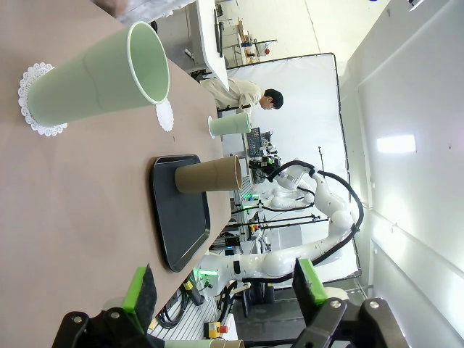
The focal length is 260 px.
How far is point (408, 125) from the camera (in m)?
2.456
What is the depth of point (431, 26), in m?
1.608
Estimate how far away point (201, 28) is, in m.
1.218
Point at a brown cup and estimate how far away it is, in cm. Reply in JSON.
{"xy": [220, 174], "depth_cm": 60.2}
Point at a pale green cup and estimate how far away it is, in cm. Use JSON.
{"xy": [121, 74], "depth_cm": 19.8}
